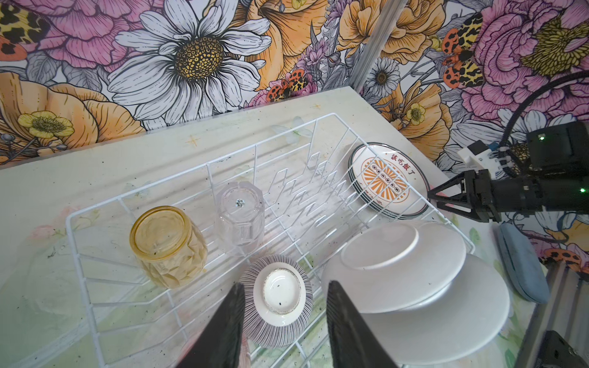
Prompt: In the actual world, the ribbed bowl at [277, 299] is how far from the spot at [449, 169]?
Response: 26.1 inches

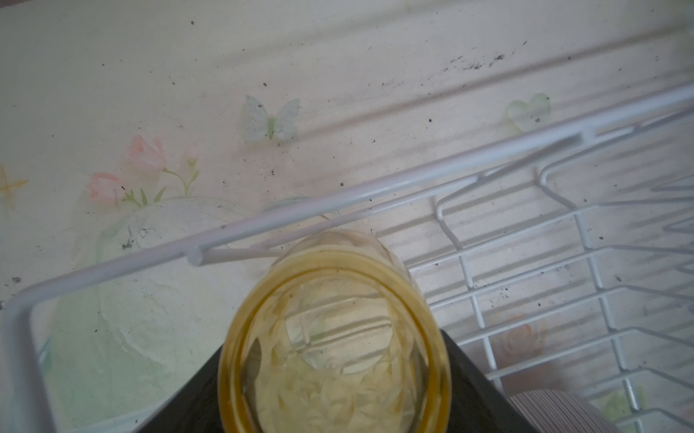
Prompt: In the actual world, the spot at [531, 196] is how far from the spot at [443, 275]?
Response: 3.4 inches

